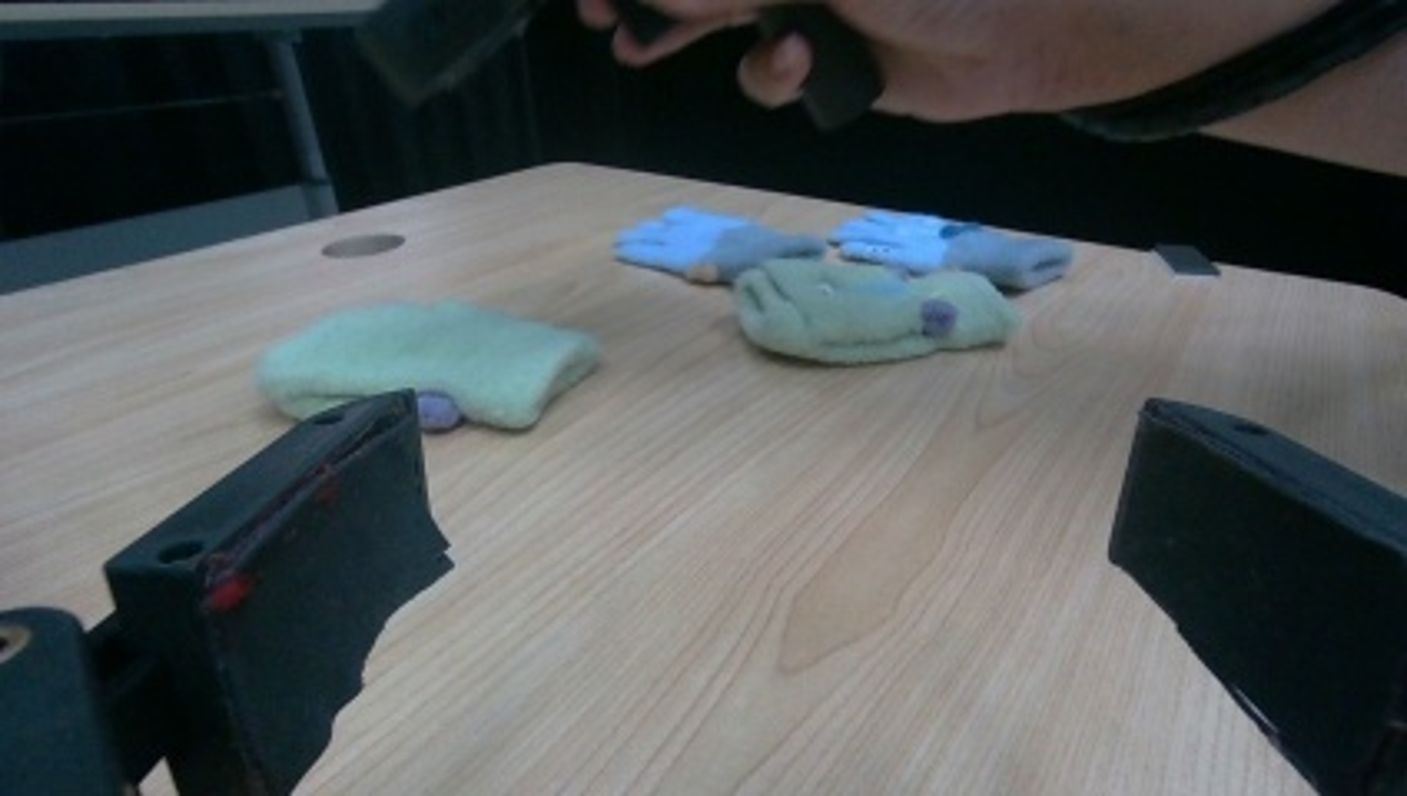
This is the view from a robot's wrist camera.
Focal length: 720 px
Prompt: Say the depth of the soft green fuzzy cloth toy at [827, 313].
A) 0.287 m
B) 0.166 m
C) 0.496 m
D) 0.856 m
Response: A

Prompt: how far the soft green fuzzy cloth toy at [827, 313] from the blue glove at [695, 243]
A) 0.146 m
B) 0.076 m
Response: A

